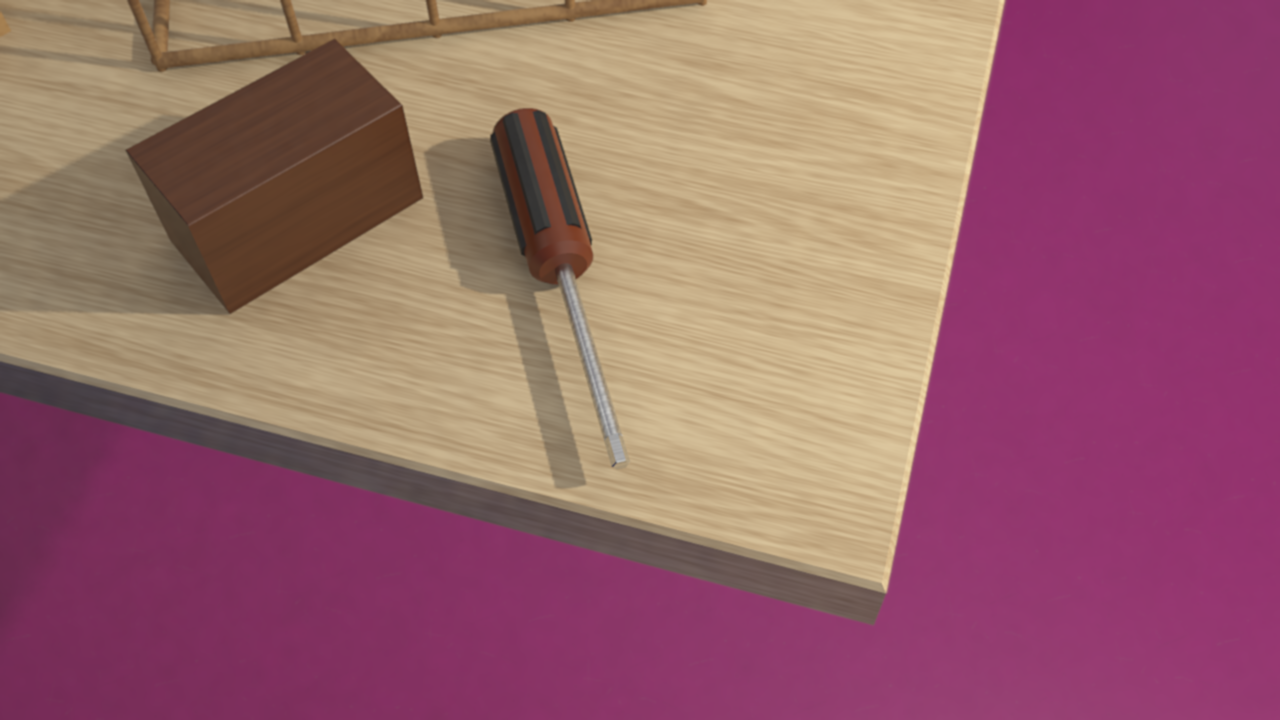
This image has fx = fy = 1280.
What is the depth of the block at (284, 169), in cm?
43.1
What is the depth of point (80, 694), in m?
1.163
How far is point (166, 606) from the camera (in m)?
1.209
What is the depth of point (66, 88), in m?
0.510
